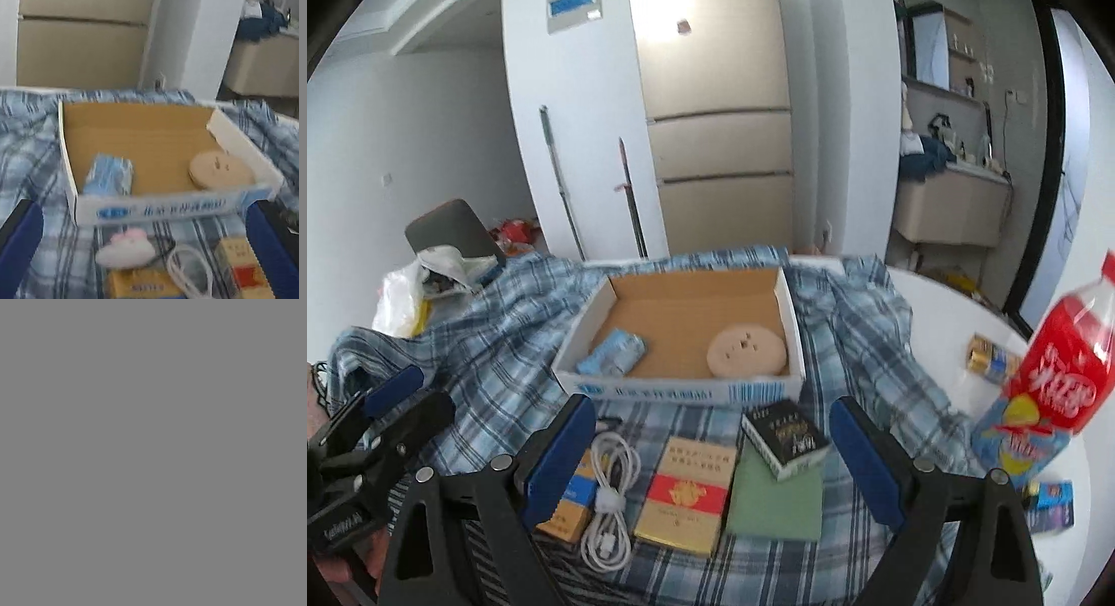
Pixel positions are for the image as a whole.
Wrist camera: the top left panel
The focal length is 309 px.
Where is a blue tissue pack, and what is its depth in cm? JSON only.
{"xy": [110, 176], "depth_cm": 30.0}
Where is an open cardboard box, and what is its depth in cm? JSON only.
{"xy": [160, 212], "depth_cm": 28.7}
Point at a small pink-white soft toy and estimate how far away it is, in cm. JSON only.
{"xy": [125, 246], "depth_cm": 21.8}
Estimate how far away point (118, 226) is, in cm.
28.3
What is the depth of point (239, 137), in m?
0.418
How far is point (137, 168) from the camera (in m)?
0.369
